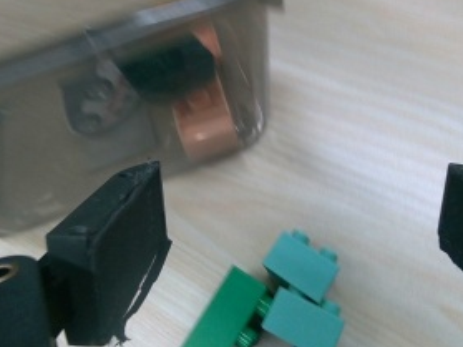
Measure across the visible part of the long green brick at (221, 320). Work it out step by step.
Physical span ~ 1.8 cm
Endpoints: (205, 310), (239, 332)
Apparent span = sqrt((239 - 205)**2 + (332 - 310)**2) = 40 px
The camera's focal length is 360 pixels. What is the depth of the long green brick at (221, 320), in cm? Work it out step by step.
Distance from the camera = focal length * physical span / apparent span = 360 * 1.8 / 40 = 16.2 cm
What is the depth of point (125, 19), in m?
0.107
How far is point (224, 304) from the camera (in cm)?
16.3
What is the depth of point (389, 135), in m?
0.226
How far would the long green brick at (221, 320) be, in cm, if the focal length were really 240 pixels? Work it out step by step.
Distance from the camera = focal length * physical span / apparent span = 240 * 1.8 / 40 = 10.8 cm
